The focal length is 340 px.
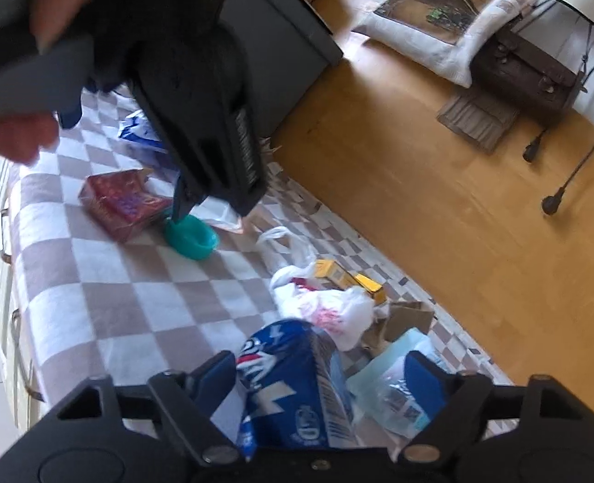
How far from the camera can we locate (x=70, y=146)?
10.92 inches

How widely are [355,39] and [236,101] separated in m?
0.798

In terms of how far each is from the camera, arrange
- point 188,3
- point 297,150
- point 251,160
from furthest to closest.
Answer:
point 297,150 > point 251,160 > point 188,3

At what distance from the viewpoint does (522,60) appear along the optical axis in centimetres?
47.0

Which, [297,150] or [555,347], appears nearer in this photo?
[555,347]

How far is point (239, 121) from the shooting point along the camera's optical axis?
0.132m

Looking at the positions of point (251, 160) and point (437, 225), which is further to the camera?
point (437, 225)

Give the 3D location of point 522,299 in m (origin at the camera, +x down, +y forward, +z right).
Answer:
(0.098, 0.520, 0.410)

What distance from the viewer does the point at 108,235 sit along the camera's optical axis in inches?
8.77

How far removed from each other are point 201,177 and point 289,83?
0.668 meters

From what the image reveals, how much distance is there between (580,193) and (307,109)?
639 mm

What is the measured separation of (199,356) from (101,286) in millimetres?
74

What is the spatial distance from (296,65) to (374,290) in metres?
0.555

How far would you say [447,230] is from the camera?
0.609m

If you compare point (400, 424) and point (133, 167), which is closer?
point (400, 424)

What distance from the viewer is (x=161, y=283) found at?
0.225m

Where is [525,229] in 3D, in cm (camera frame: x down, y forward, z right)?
(-3.1, 52.9, 41.7)

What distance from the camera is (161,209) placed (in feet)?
0.854

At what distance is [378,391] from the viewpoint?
261 millimetres

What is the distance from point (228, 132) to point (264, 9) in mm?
583

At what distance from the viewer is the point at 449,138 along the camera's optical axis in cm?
62.0

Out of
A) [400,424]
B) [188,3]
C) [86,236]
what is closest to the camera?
[188,3]

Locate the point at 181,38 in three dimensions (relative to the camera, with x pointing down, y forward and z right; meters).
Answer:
(-0.073, 0.103, -0.043)
